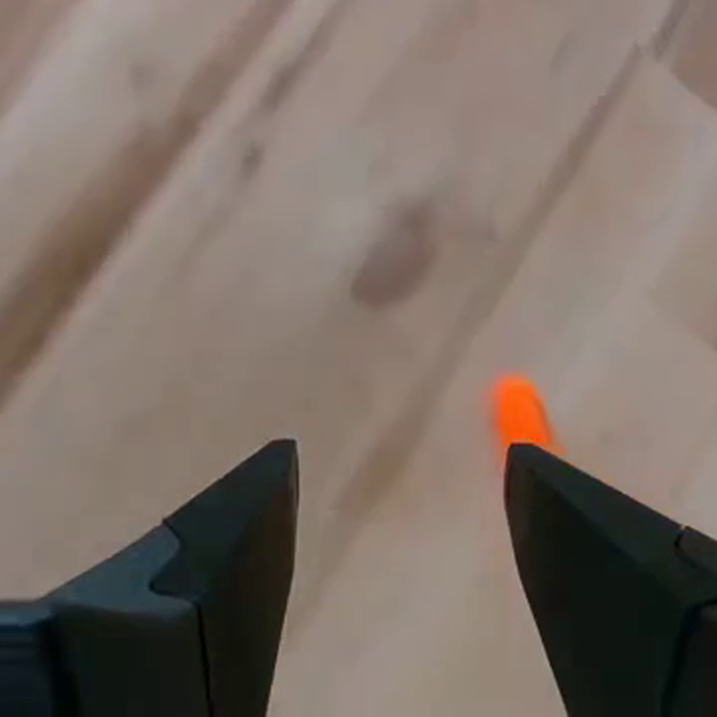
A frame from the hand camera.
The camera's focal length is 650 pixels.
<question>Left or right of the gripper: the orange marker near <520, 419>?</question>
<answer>right</answer>
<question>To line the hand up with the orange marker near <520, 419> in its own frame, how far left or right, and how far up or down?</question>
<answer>right 3.8 cm, then down 2.4 cm</answer>
